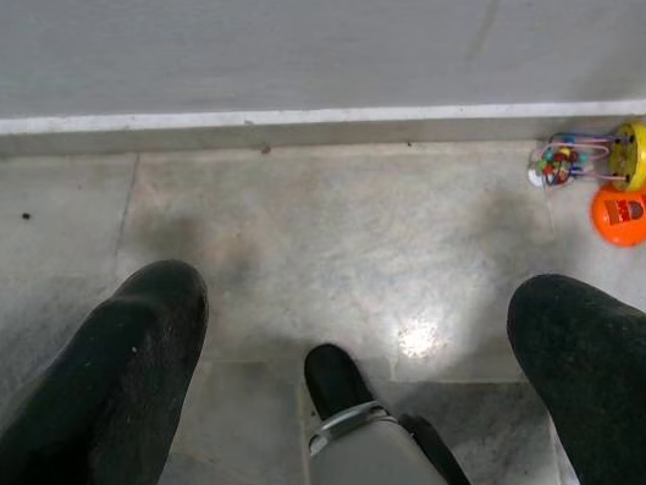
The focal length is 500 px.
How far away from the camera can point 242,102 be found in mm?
572

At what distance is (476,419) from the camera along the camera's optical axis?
0.643 metres

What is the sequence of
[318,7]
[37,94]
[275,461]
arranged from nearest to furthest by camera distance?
[318,7], [37,94], [275,461]

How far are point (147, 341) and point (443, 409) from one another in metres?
0.637

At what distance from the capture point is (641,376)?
66 mm

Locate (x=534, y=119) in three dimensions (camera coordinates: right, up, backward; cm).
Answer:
(26.1, 15.2, -61.4)

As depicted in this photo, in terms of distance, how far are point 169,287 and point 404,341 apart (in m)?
0.600

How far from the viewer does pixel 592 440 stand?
3.03 inches

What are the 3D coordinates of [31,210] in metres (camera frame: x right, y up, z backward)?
(-0.407, 0.044, -0.689)

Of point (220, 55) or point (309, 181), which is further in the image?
point (309, 181)

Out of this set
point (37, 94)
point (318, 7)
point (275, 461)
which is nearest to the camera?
point (318, 7)

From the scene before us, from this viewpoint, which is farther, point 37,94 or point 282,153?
point 282,153

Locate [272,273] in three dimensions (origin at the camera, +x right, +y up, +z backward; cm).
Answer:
(-6.8, -4.2, -67.3)

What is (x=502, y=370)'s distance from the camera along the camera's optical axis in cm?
65.2

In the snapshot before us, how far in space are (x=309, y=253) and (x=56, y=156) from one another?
38.1cm

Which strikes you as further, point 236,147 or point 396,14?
point 236,147

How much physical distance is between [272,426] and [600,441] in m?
0.616

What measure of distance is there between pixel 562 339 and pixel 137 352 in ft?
0.225

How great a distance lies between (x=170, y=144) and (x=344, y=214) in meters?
0.254

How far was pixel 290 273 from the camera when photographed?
672 mm

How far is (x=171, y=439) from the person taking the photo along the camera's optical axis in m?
0.086

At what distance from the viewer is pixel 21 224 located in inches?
27.05

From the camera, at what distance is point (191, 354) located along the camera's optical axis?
0.301 ft
